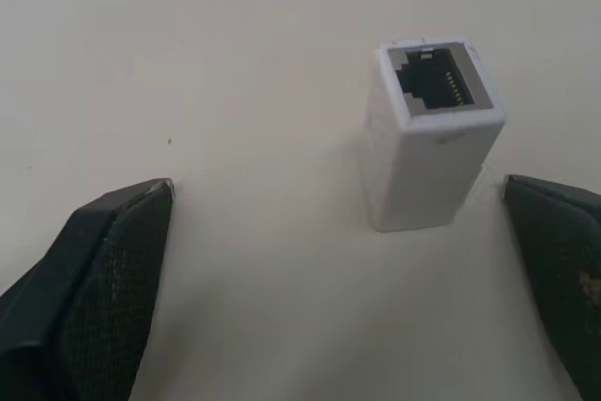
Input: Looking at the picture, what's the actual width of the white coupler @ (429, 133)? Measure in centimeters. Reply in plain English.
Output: Width-wise, the white coupler @ (429, 133) comes in at 2.6 cm.
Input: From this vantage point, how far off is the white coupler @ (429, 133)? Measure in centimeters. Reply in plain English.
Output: The white coupler @ (429, 133) appears at a camera distance of 8.0 cm.
